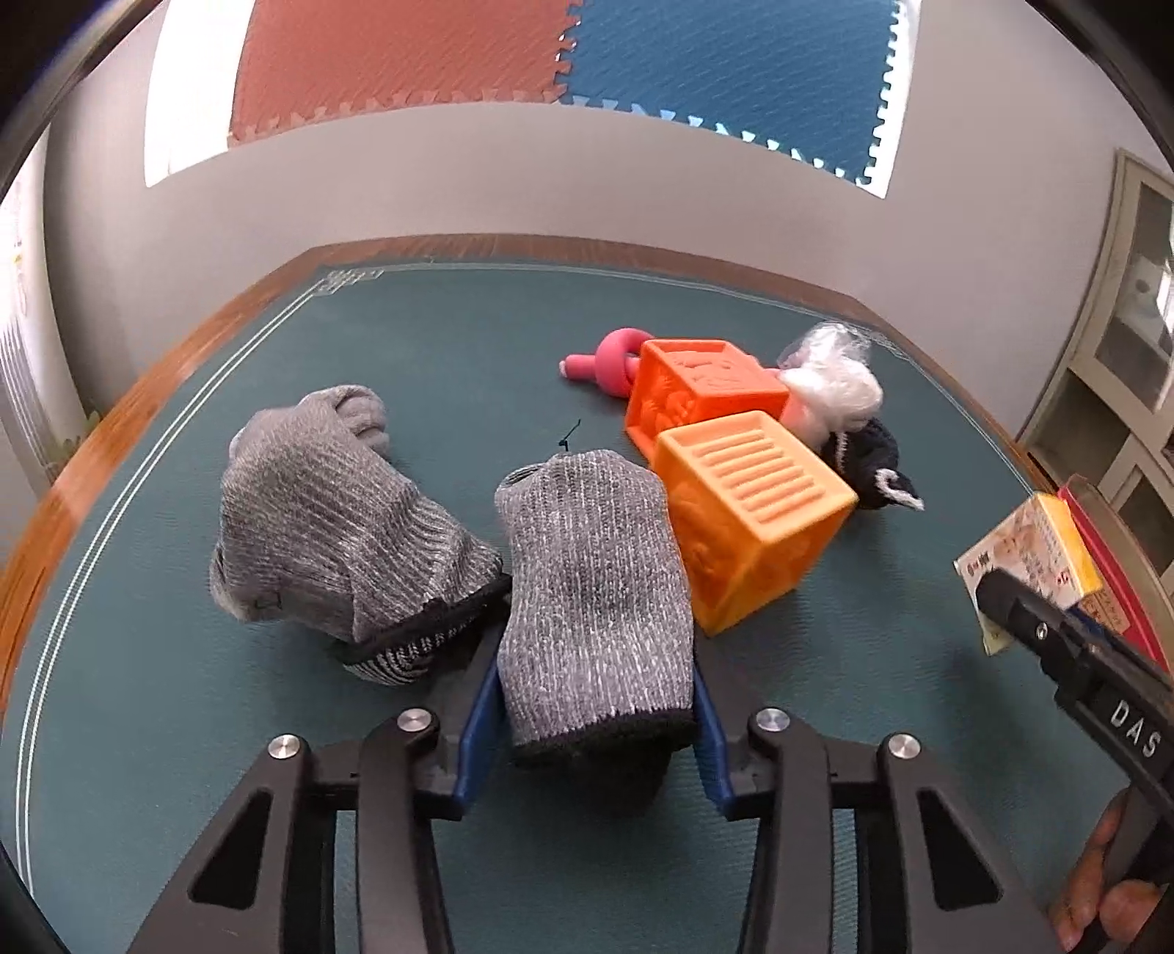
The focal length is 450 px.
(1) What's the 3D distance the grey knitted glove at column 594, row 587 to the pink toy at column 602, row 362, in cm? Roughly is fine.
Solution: 17 cm.
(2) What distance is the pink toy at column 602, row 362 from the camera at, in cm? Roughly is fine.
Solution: 24 cm.
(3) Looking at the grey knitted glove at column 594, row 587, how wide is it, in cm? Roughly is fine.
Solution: 4 cm.
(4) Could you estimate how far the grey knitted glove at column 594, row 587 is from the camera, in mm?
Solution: 98 mm.
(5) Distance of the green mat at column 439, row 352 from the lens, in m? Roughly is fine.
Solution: 0.28 m.
